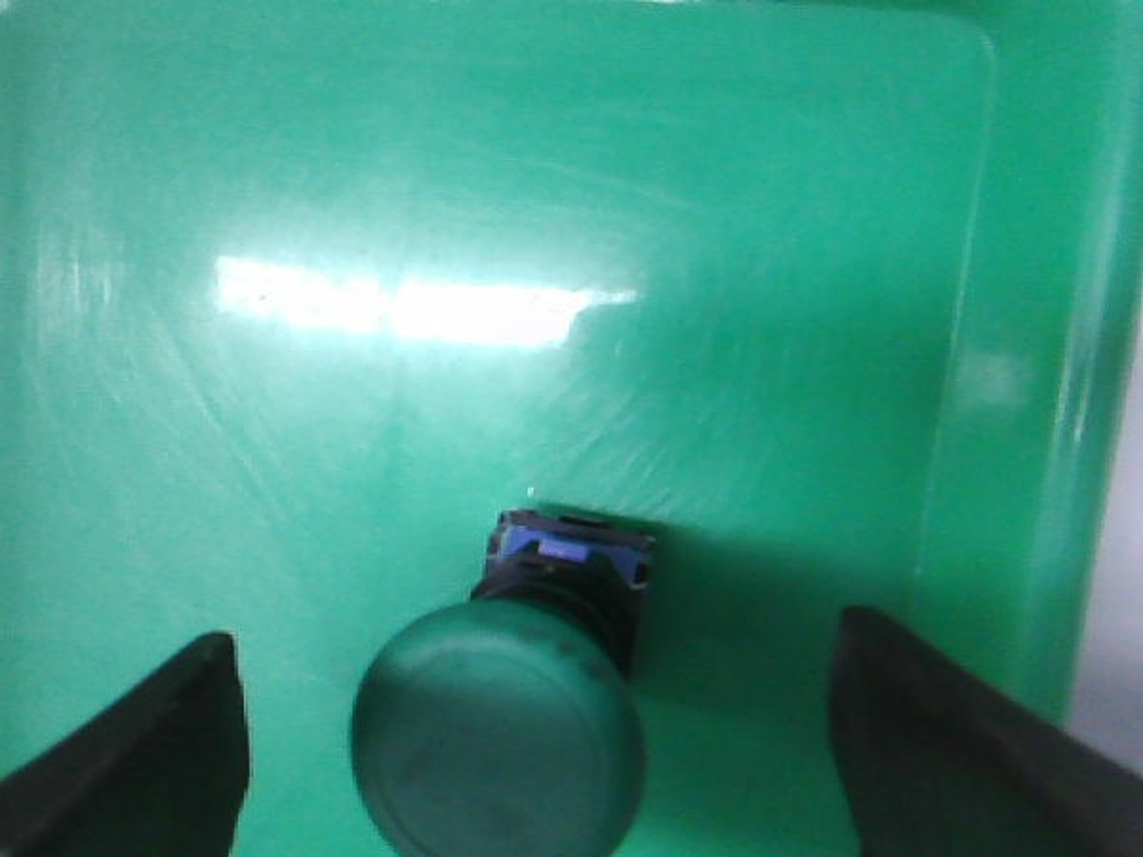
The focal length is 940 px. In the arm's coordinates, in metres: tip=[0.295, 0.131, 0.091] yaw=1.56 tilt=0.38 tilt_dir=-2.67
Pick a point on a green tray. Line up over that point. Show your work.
Green tray: at (315, 286)
Spot straight below the gripper: (555, 685)
Error right in the image ≈ -0.064 m
Error up in the image ≈ 0.062 m
Image right, in the arm's axes = (cos(yaw), sin(yaw)) = (cos(1.56), sin(1.56)) = (0.011, 1.000)
Image up, in the arm's axes = (-sin(yaw), cos(yaw)) = (-1.000, 0.011)
Move = error right · image right + error up · image up = -0.064 · (0.011, 1.000) + 0.062 · (-1.000, 0.011) = (-0.063, -0.063) m
Goal = tip + move = (0.295, 0.131) + (-0.063, -0.063) = (0.232, 0.068) m
Length of the move = √((-0.063)² + (-0.063)²) = 0.089 m
Lined up to begin with (within 0.02 m)? 0.089 ≥ 0.02, so no
